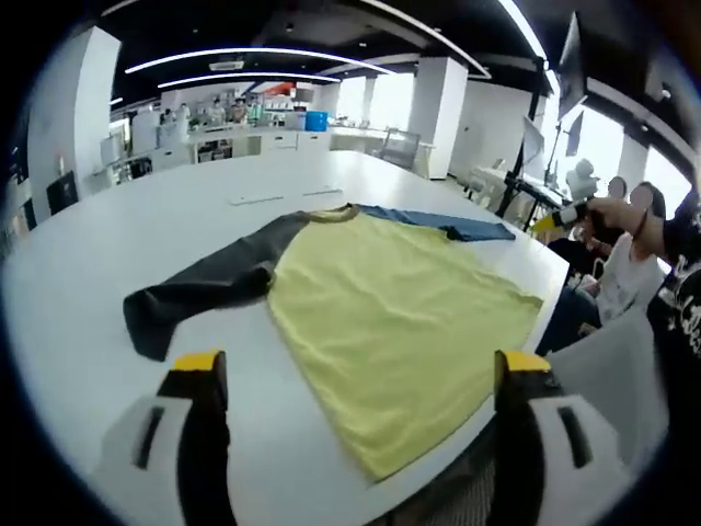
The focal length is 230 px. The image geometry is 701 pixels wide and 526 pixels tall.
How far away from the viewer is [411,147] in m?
2.688

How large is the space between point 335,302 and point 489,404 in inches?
8.35

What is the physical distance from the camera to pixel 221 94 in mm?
4248

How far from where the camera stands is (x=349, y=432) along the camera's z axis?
0.503 ft

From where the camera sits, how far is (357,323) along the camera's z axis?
253 mm

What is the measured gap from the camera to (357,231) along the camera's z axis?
426mm

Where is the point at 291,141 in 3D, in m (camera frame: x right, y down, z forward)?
(-0.703, -1.230, 2.124)

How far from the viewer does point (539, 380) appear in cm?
6.5

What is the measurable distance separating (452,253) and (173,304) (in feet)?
1.476

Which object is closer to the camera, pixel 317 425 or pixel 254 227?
pixel 317 425

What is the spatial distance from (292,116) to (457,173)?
12.618 feet

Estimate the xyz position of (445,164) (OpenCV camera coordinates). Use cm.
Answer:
(178.2, -198.8, 433.1)

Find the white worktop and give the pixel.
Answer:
(77,307)

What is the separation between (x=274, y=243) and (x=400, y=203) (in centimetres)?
36.8

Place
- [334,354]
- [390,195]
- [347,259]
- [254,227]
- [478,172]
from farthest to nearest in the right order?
1. [478,172]
2. [390,195]
3. [254,227]
4. [347,259]
5. [334,354]

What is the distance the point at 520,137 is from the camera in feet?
10.792

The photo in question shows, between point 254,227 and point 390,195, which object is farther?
point 390,195

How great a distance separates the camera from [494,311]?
0.969 feet
